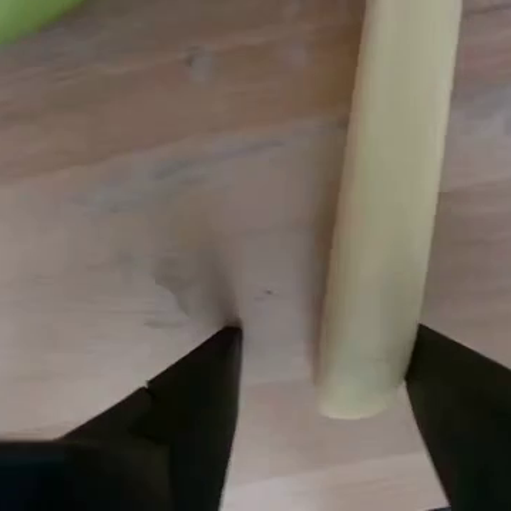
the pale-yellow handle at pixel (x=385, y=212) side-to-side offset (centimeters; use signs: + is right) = +1.1
